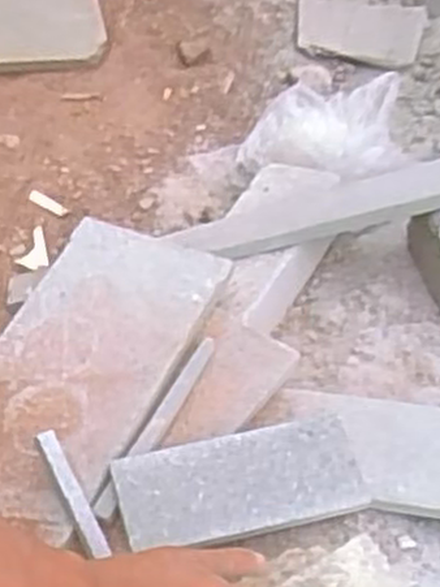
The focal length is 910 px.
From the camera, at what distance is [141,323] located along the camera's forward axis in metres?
0.64

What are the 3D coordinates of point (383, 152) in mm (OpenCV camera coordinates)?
(132, -113, 780)

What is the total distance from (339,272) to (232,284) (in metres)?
0.10

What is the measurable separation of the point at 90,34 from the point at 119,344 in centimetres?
42.9

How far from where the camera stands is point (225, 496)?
55.2 centimetres

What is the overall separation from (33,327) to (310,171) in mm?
269

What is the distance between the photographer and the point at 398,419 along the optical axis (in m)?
0.61

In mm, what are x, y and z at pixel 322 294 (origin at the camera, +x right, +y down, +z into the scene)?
(80, 2, 731)

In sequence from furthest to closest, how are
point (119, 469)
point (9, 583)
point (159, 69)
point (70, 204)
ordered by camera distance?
1. point (159, 69)
2. point (70, 204)
3. point (119, 469)
4. point (9, 583)

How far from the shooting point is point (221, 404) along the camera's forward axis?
606 millimetres

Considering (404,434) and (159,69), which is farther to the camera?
(159,69)

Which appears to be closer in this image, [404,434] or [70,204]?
[404,434]

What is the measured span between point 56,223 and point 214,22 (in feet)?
0.98

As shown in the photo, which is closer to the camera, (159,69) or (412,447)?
(412,447)

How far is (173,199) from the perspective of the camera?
31.93 inches

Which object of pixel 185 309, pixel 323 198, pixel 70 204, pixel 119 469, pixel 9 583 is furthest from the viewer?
pixel 70 204

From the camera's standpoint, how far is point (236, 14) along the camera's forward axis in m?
0.97

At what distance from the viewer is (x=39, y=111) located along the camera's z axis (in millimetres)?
874

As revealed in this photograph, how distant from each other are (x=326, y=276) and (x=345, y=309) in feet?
0.14

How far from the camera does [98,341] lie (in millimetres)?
630

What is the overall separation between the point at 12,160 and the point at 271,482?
419 millimetres

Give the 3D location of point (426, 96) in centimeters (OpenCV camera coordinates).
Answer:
(19.4, -18.4, 92.0)

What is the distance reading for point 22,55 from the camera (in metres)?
0.91
